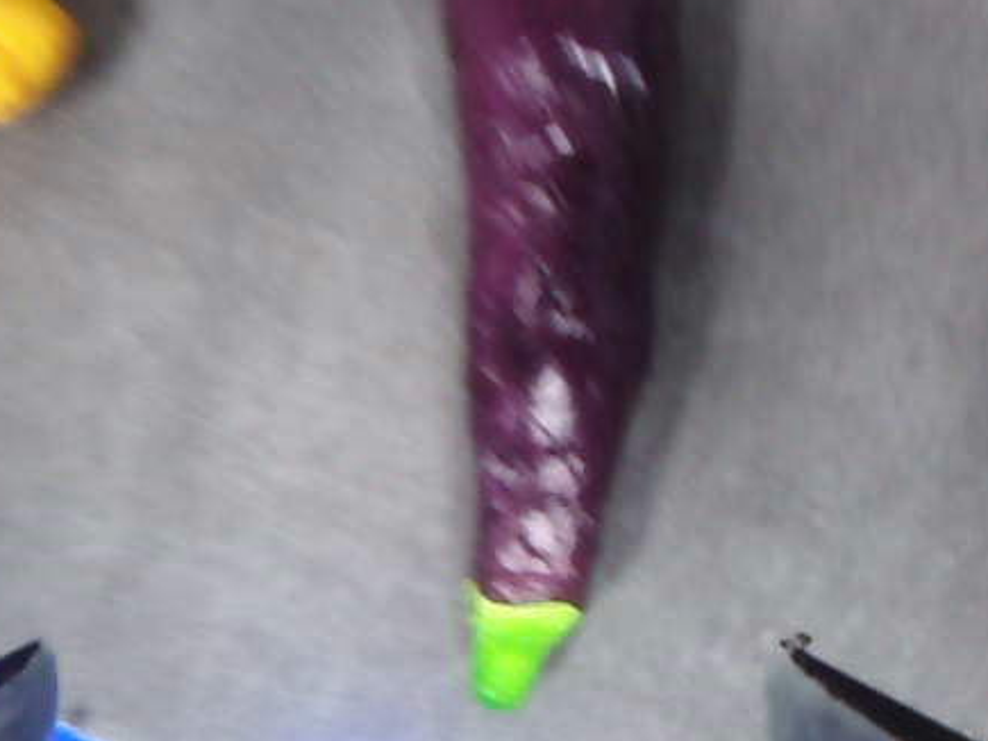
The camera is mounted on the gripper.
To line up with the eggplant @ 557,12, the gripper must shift right.
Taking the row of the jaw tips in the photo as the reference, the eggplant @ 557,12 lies above it.
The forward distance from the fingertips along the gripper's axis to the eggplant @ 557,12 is 0.08 meters.
